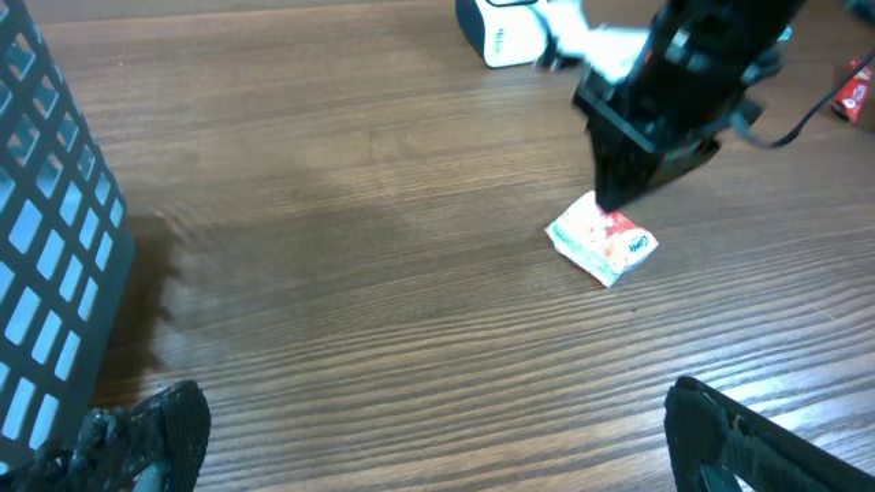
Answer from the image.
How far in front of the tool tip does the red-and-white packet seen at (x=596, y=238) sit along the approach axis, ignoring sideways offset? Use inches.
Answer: 9.4 in
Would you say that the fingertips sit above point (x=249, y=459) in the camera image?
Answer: yes
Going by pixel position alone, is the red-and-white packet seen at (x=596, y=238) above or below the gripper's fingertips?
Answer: above
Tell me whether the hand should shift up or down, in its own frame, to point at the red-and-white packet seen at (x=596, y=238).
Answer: down
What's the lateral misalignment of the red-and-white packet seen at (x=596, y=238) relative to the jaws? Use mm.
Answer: 121 mm to the right
